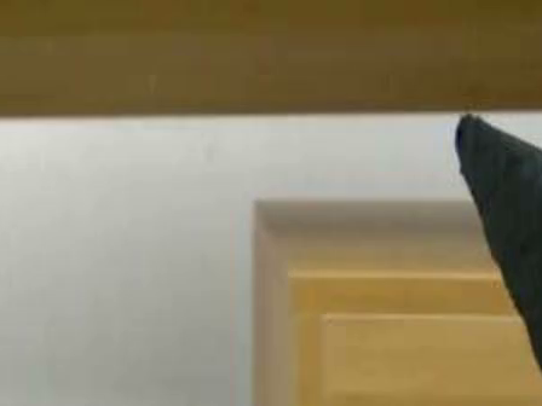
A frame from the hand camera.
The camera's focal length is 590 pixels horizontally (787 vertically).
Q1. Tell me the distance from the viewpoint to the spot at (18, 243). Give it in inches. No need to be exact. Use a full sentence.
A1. Measured from the camera, the spot at (18, 243) is 35 inches away.

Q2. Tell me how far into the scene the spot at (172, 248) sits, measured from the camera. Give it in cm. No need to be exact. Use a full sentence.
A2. From the lens, the spot at (172, 248) is about 90 centimetres away.

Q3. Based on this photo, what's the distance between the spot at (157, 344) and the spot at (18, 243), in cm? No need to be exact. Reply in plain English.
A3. Straight-line distance, the spot at (157, 344) to the spot at (18, 243): 25 centimetres.

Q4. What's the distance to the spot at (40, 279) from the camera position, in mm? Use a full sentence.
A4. The spot at (40, 279) is at a depth of 887 millimetres.

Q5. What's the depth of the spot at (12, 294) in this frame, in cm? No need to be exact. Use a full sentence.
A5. From the lens, the spot at (12, 294) is about 89 centimetres away.

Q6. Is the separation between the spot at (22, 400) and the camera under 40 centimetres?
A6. nope

